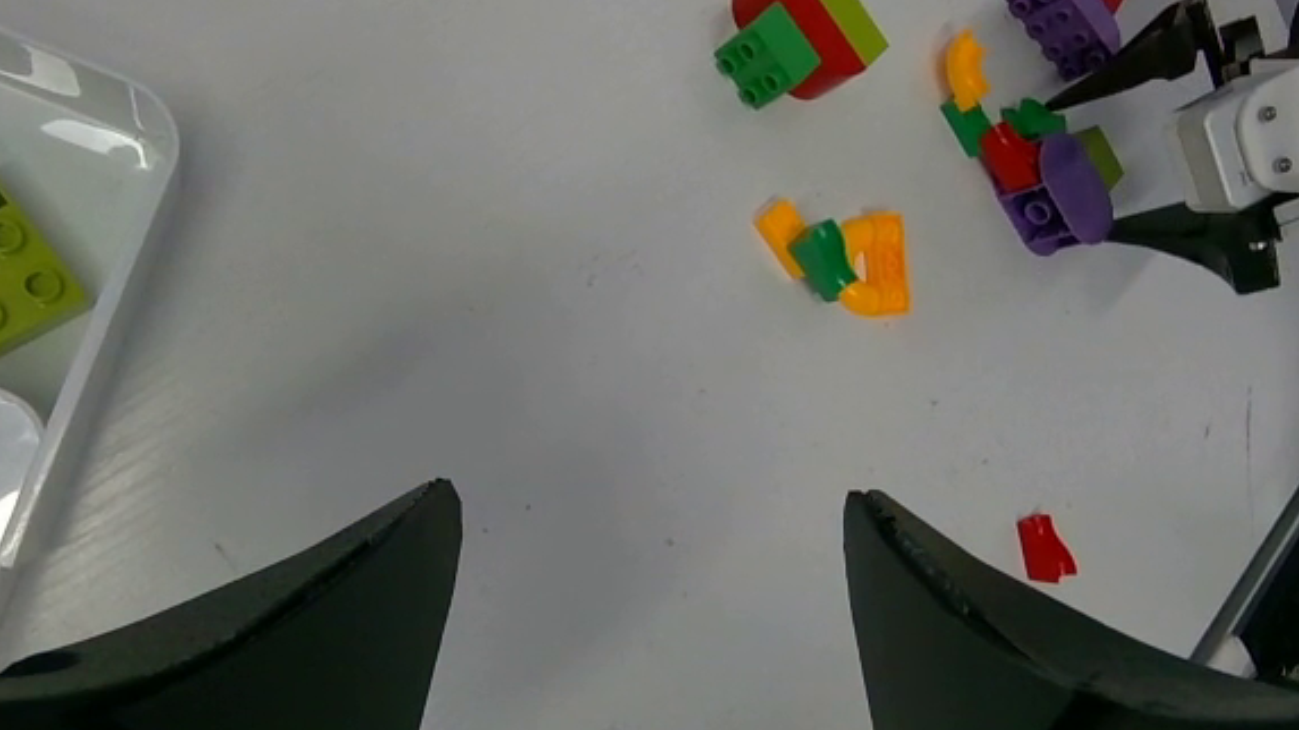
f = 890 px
Turn the picture a quarter turn clockwise: would the purple brick at <1066, 19> be below or above the green lego at <769, 57>?
Below.

In image terms, which way, left or right, should the gripper shift to go from the purple brick at <1066, 19> over to the green lego at <769, 57>?
Left.

